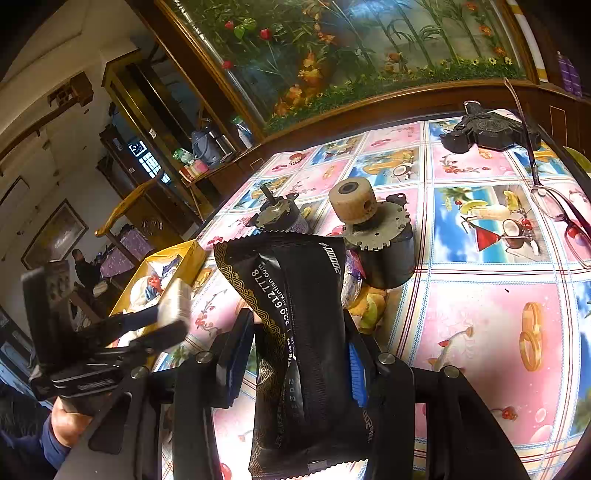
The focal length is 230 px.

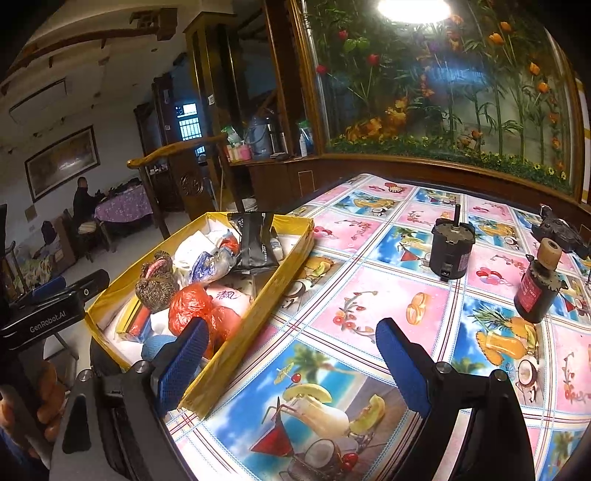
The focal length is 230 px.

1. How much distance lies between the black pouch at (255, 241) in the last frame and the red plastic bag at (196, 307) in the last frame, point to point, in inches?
Roughly 5.2 inches
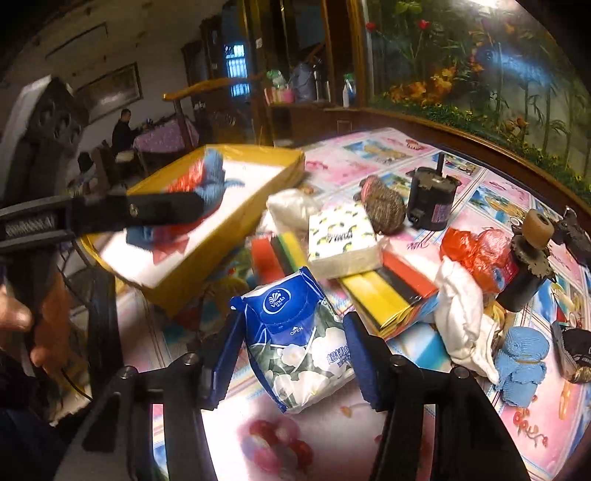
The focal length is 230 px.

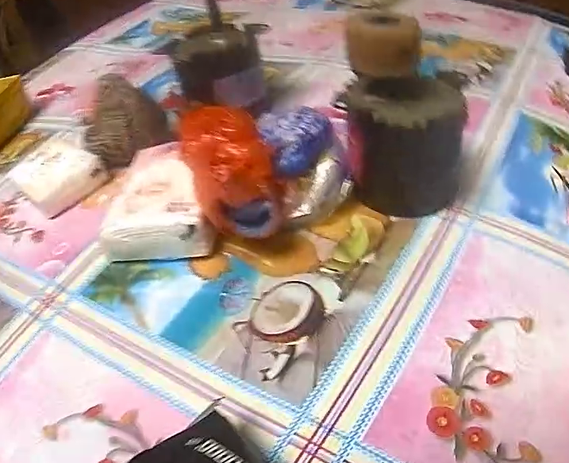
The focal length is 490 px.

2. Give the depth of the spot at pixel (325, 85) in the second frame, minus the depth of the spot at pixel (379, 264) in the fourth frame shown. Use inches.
40.3 inches
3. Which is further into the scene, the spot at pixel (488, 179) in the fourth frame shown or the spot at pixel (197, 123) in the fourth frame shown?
The spot at pixel (488, 179) in the fourth frame shown
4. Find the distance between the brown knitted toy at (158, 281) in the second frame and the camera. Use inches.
Roughly 9.3 inches
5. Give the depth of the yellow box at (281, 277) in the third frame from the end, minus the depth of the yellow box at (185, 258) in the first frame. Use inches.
-5.0 inches
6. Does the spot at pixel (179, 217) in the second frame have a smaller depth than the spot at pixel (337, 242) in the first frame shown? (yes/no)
No
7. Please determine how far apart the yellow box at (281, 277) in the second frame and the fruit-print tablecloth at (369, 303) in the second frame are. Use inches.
Roughly 4.2 inches
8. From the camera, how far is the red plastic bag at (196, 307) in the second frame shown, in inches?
Roughly 6.9 inches
